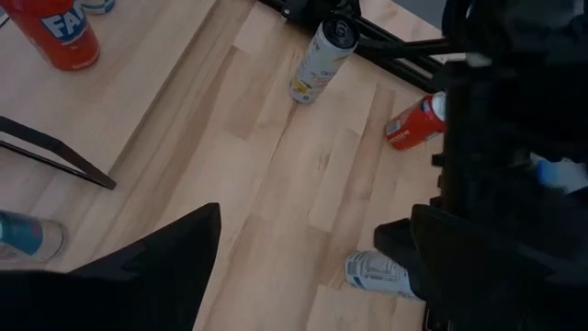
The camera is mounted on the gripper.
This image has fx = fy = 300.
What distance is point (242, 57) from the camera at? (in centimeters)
51.5
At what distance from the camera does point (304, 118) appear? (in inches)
20.5
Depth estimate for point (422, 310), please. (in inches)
19.5
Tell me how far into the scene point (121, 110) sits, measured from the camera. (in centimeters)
38.8
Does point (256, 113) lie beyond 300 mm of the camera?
Yes.
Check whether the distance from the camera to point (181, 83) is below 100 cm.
Yes.
